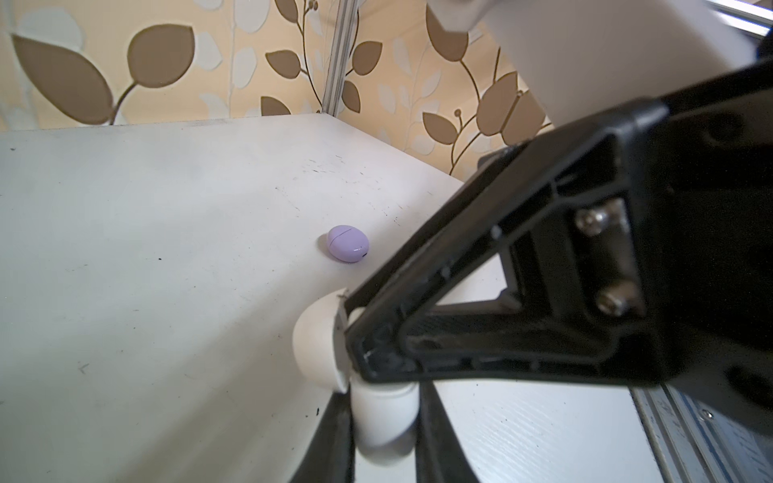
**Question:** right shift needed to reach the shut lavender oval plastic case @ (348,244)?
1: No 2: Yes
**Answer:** 1

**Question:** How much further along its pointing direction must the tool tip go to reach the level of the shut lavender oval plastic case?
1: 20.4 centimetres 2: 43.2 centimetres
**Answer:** 1

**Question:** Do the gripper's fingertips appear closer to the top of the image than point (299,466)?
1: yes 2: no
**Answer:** 1

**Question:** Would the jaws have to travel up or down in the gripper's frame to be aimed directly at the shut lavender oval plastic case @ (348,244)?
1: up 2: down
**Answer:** 2

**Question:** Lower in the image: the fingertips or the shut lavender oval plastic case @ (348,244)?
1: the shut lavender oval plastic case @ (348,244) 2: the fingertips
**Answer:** 2

